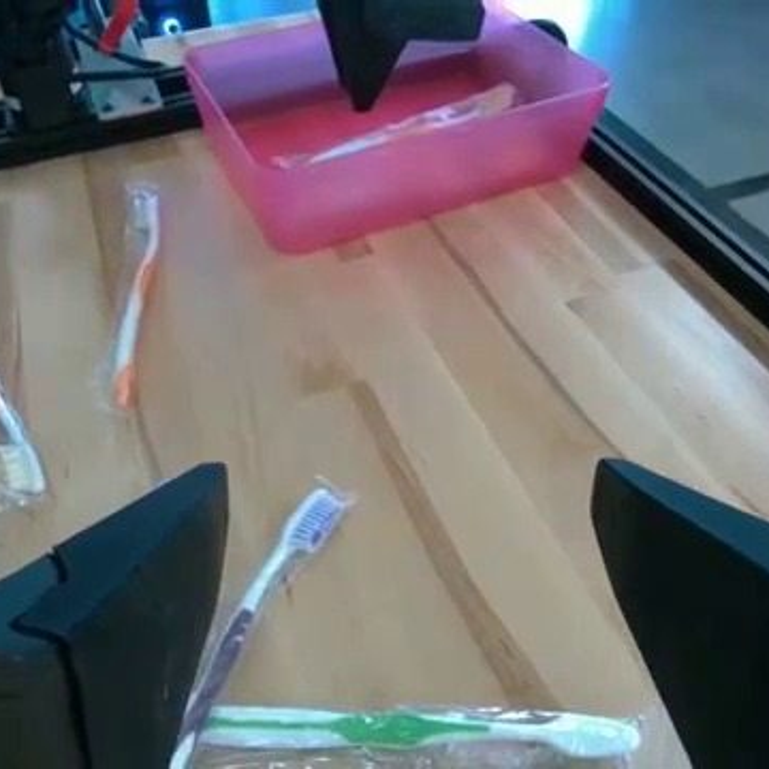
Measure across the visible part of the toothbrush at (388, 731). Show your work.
Real size ≈ 16.1 cm
Endpoints: (206, 728), (639, 737)
Apparent size = √((639 − 206)² + (737 − 728)²) = 433 px
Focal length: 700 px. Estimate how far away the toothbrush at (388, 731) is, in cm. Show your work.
Distance from the camera = focal length × real size / apparent size = 700 × 16.1 / 433 = 26.0 cm
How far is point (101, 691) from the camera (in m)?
0.065
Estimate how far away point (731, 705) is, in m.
0.075
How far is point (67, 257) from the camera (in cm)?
45.3
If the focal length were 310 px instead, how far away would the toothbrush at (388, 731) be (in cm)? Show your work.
Distance from the camera = focal length × real size / apparent size = 310 × 16.1 / 433 = 11.5 cm
